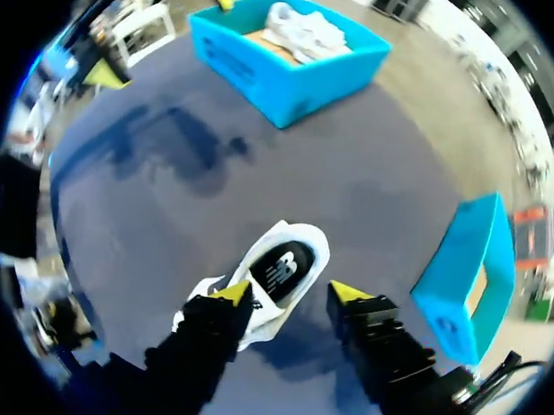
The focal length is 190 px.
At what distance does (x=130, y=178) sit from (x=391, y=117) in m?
0.592

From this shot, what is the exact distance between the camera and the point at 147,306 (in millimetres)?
249

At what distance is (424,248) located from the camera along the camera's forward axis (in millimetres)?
306

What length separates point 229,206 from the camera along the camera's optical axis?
0.294 metres

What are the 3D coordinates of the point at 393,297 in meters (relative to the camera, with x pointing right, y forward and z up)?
(0.220, 0.283, -0.173)

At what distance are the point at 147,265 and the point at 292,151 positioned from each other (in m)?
0.328

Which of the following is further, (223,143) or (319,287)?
(223,143)

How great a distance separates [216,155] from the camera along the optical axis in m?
0.308

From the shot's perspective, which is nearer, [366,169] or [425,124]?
[366,169]

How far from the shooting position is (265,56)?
0.195m

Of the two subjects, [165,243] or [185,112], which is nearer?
[165,243]

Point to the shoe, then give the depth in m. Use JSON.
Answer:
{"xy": [279, 269], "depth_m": 0.241}

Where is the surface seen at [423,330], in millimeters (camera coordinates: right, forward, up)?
(334, 270, -286)

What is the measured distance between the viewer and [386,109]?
36.4cm

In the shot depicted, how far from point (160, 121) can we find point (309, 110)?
0.308 m

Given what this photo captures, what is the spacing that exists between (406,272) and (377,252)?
0.297 feet

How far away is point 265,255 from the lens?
249mm

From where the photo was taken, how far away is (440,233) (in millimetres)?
315
